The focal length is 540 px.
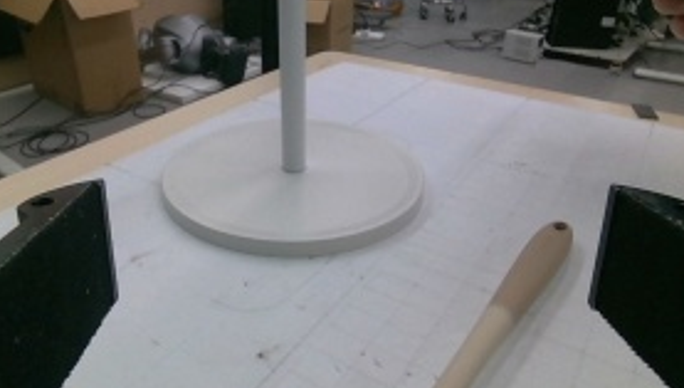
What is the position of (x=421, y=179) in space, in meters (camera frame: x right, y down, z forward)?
(0.061, -0.012, 0.431)

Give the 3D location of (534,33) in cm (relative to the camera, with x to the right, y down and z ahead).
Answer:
(106.1, -89.3, 303.5)

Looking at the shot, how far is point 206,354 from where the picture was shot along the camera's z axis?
0.904 ft

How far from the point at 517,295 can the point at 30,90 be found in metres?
2.66

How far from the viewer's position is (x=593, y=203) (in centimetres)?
43.5

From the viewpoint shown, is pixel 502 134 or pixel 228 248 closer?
pixel 228 248

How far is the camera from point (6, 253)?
6.4 cm

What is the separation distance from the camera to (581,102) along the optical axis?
25.81 inches

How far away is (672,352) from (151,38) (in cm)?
280.1

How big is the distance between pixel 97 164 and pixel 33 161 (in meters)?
1.59

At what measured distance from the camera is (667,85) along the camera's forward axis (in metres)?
2.69

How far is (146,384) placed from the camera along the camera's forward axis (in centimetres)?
25.7

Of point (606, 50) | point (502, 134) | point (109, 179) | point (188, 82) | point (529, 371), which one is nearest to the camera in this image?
point (529, 371)

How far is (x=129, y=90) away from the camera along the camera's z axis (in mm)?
2244

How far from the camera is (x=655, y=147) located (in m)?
0.54

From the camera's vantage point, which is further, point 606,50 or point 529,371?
point 606,50

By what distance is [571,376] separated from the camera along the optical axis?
0.918 ft

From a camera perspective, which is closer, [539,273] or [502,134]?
[539,273]

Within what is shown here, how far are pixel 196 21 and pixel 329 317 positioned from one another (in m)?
2.54

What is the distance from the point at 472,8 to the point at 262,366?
4342mm

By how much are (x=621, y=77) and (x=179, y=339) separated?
9.758 feet

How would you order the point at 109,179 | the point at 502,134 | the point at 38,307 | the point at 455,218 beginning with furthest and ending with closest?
the point at 502,134 > the point at 109,179 > the point at 455,218 > the point at 38,307

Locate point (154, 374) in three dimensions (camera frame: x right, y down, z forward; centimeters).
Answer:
(-9.4, 9.0, 26.3)
